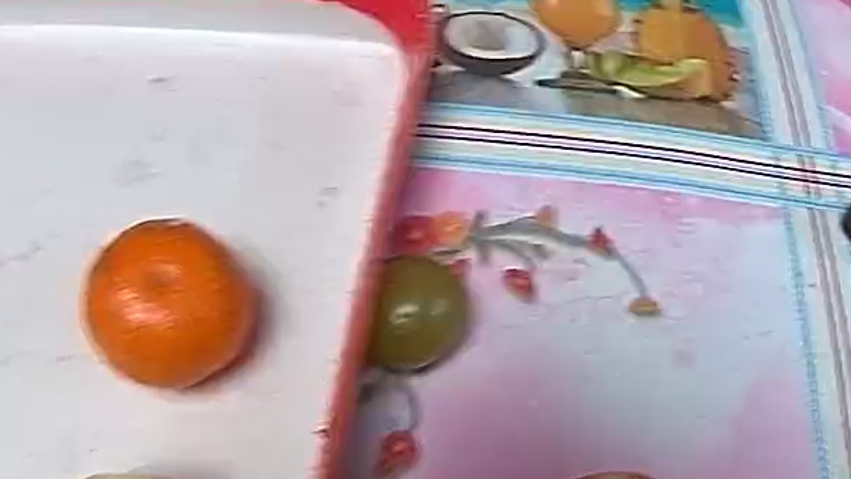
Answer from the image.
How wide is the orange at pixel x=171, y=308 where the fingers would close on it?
34 mm, roughly.

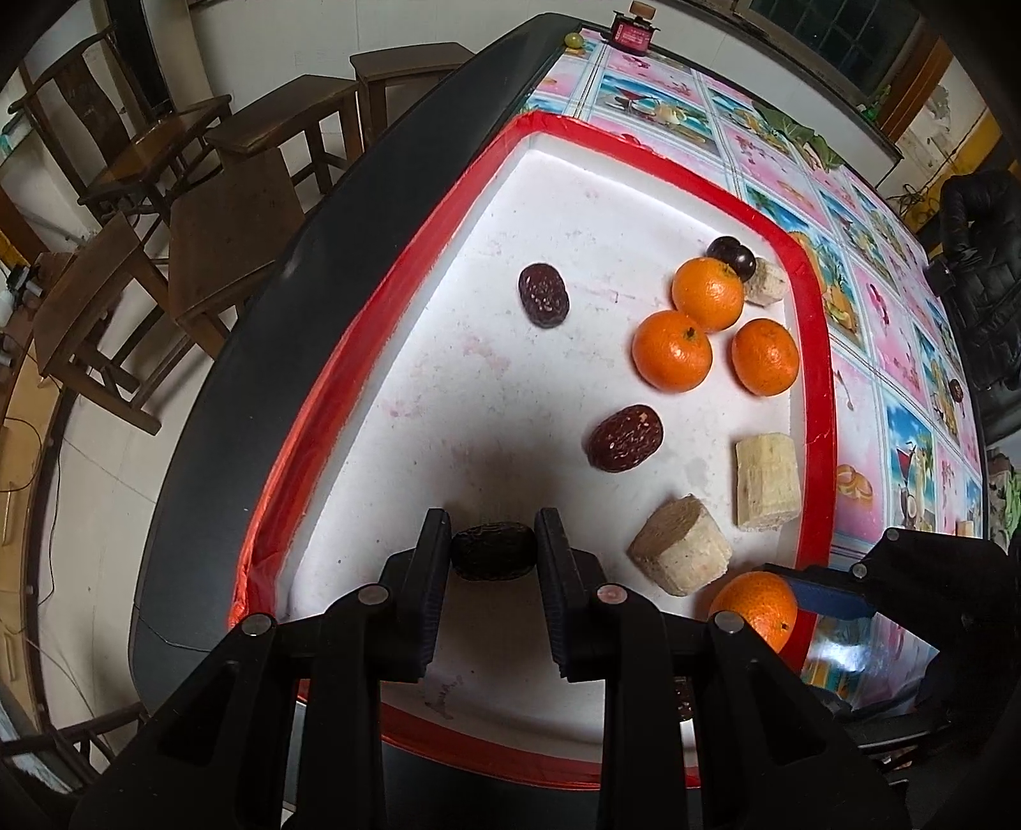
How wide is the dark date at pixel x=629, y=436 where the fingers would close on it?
20 mm, roughly.

